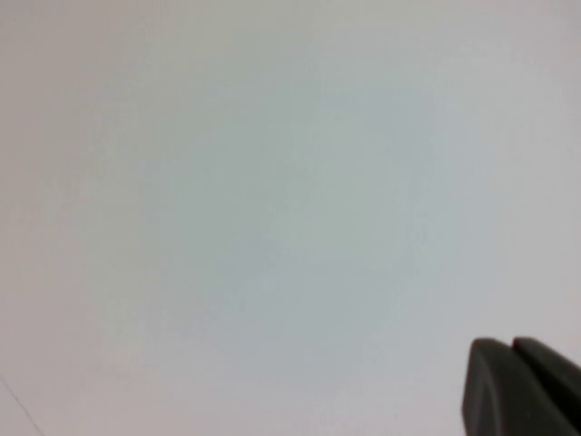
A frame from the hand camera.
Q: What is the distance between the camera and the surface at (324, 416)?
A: about 567 millimeters
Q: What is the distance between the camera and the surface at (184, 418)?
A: about 556 millimeters
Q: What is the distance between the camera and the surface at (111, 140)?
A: about 558 millimeters
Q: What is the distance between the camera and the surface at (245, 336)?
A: about 566 millimeters
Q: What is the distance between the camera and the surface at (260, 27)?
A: about 549 millimeters
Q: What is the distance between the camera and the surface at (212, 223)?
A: about 564 millimeters
